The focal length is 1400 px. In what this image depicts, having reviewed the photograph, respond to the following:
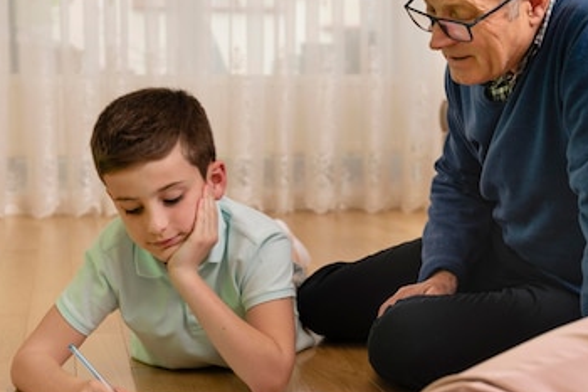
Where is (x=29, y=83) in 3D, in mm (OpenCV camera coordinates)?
(-1025, -436, 5385)

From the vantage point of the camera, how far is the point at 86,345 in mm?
2993

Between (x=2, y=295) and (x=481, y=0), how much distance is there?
1861 mm

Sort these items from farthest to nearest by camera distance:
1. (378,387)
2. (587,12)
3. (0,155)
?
(0,155) → (378,387) → (587,12)

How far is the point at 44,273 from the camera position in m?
3.95

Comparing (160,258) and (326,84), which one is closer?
(160,258)

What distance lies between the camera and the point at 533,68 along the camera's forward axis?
7.33ft

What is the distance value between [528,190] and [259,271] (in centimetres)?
50

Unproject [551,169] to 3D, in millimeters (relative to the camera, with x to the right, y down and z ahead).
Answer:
(419, -44, 2288)

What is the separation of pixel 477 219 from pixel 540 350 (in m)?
1.18

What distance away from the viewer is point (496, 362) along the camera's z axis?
150cm

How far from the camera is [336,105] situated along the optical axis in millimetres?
5618

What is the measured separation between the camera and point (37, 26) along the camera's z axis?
17.7 feet

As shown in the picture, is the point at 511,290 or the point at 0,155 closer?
the point at 511,290

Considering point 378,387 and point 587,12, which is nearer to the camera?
point 587,12

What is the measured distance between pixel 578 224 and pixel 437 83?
3396mm

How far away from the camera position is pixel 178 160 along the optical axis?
2366 mm

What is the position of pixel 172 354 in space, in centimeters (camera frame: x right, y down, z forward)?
(-23, 30, 268)

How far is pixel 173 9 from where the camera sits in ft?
18.0

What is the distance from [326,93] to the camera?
18.3ft

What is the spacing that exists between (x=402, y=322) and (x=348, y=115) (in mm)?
3246

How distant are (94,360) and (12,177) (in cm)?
276

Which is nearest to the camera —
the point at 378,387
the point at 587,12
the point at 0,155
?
the point at 587,12
